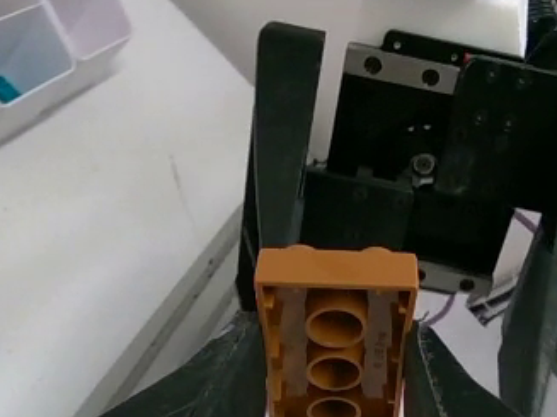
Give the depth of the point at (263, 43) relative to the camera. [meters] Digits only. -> 0.212
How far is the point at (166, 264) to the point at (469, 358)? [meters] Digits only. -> 0.456
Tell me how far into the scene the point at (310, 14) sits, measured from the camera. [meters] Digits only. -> 0.835
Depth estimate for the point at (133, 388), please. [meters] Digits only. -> 0.519
